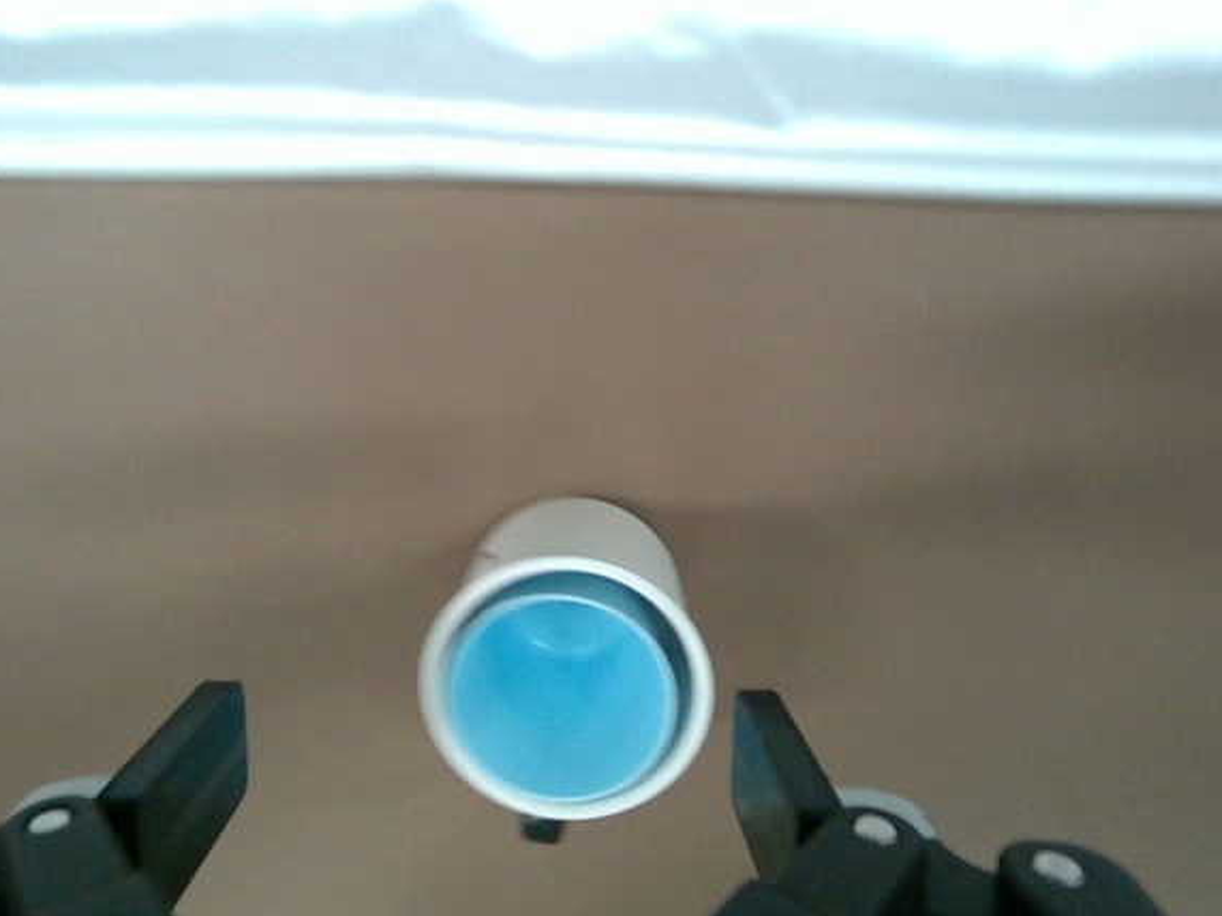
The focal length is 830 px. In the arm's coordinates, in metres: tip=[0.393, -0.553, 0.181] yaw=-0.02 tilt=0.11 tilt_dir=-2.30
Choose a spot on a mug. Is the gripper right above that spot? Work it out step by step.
Mug: at (572, 536)
Where the gripper would land: (534, 556)
Gap right in the picture ≈ 0.012 m
Gap up in the picture ≈ 0.001 m
Picture right, in the arm's axes = (cos(yaw), sin(yaw)) = (cos(-0.02), sin(-0.02)) = (1.000, -0.020)
Picture up, in the arm's axes = (-sin(yaw), cos(yaw)) = (0.020, 1.000)
Move = gap right * picture right + gap up * picture up = 0.012 * (1.000, -0.020) + 0.001 * (0.020, 1.000) = (0.012, 0.001) m
Goal = tip + move = (0.393, -0.553) + (0.012, 0.001) = (0.405, -0.552) m
Length of the move = sqrt(0.012^2 + 0.001^2) = 0.012 m
Lined up (within 0.02 m)? 0.012 < 0.02, so yes
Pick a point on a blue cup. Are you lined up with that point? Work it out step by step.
Blue cup: at (563, 700)
Where the gripper would land: (534, 556)
Gap right in the picture ≈ 0.008 m
Gap up in the picture ≈ -0.061 m
Picture right, in the arm's axes = (cos(yaw), sin(yaw)) = (cos(-0.02), sin(-0.02)) = (1.000, -0.020)
Picture up, in the arm's axes = (-sin(yaw), cos(yaw)) = (0.020, 1.000)
Move = gap right * picture right + gap up * picture up = 0.008 * (1.000, -0.020) + (-0.061) * (0.020, 1.000) = (0.007, -0.061) m
Goal = tip + move = (0.393, -0.553) + (0.007, -0.061) = (0.400, -0.614) m
Length of the move = sqrt(0.007^2 + (-0.061)^2) = 0.061 m
Lined up (within 0.02 m)? 0.061 >= 0.02, so no
